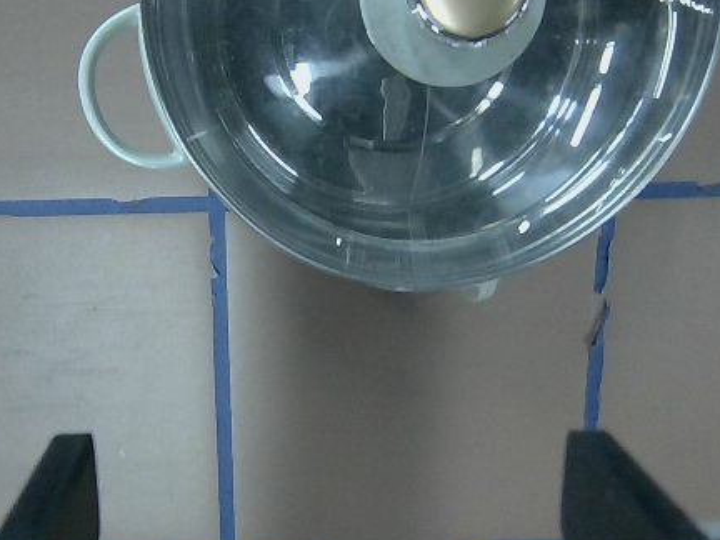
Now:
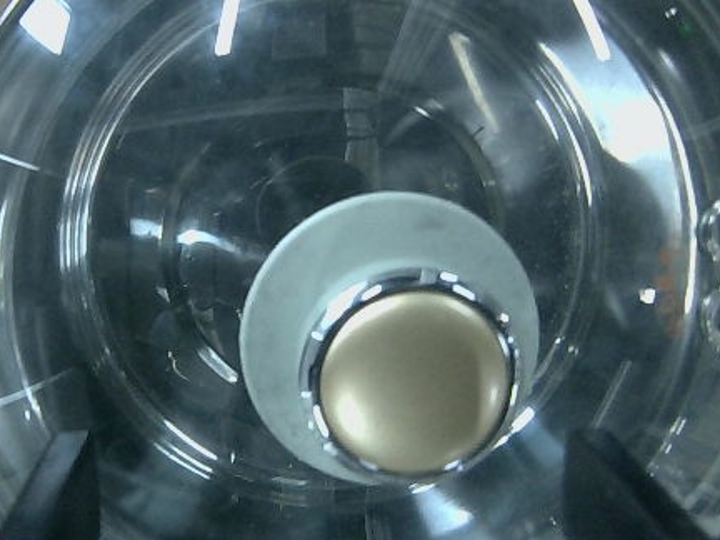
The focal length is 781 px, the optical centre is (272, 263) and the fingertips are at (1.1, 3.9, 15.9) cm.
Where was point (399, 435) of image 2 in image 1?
[467, 10]
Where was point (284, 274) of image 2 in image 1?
out of view
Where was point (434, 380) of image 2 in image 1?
out of view
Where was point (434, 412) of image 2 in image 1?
out of view
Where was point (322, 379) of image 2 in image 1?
out of view
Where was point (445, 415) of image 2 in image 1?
out of view
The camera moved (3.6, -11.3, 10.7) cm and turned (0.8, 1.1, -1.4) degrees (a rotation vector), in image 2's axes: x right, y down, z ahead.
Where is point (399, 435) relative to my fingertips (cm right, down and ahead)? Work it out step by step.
Match in image 1: (467, 10)
Lens distortion: small
With the camera's turn undone = (467, 10) rotated by (-0.8, -1.1, 1.4) degrees = (456, 28)
Disparity in y = 28 - 435 = -407 px
Pixels from centre = 28 - 263 = -235 px
Depth = (focal length * move down - pixels from centre * move ahead) / disparity = (781 * (-11.3) - (-235) * 10.7) / (-407) = (-8825.3 - (-2514.5)) / (-407) = -6310.8 / (-407) = 15.5 cm
Right of the camera = (x - centre x) * depth / focal length = (399 - 272) * 15.5 / 781 = 2.5 cm
Down from the camera = (y - centre y) * depth / focal length = (435 - 263) * 15.5 / 781 = 3.4 cm
From the fingertips = (right, down, depth) - fingertips = (2.5, 3.4, 15.5) - (1.1, 3.9, 15.9) = (1.4, -0.5, -0.4) cm
Is that point where the fingertips would close? yes
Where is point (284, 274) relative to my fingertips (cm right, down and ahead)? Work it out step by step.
Match in image 1: out of view, so can't triangulate
Depth ~ 16.9 cm
Right of the camera = (x - centre x) * depth / focal length = (284 - 272) * 16.9 / 781 = 0.3 cm
Down from the camera = (y - centre y) * depth / focal length = (274 - 263) * 16.9 / 781 = 0.2 cm
From the fingertips = (right, down, depth) - fingertips = (0.3, 0.2, 16.9) - (1.1, 3.9, 15.9) = (-0.8, -3.7, 1.0) cm
Is that point where the fingertips would close? no
